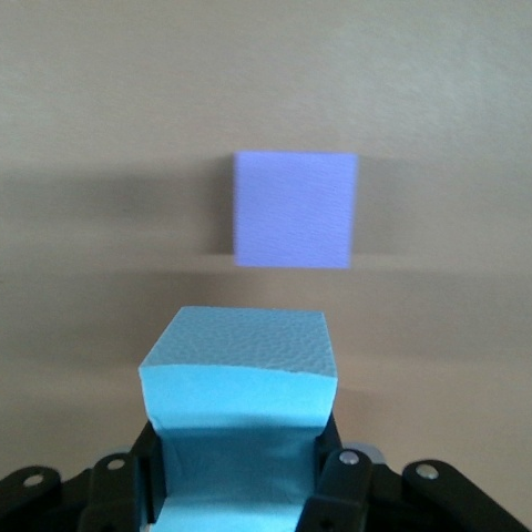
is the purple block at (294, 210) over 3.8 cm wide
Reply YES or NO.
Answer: YES.
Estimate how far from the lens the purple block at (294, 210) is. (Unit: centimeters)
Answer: About 21 cm.
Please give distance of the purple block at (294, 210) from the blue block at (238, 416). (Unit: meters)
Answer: About 0.11 m, straight-line.
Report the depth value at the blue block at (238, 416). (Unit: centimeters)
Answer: Looks like 13 cm.
